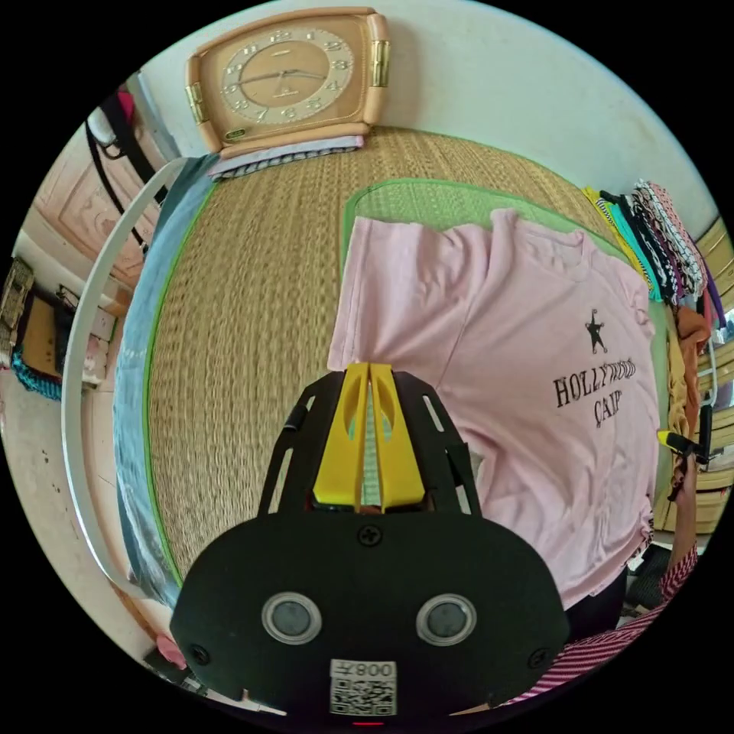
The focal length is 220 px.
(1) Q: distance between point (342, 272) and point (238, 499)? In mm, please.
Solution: 258 mm.
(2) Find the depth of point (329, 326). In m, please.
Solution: 0.200 m.
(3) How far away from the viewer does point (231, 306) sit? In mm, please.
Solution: 203 mm.
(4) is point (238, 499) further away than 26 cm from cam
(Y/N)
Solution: N.
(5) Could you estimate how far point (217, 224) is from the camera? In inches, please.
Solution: 8.9 in.
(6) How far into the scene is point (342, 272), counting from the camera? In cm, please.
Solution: 21.1 cm.
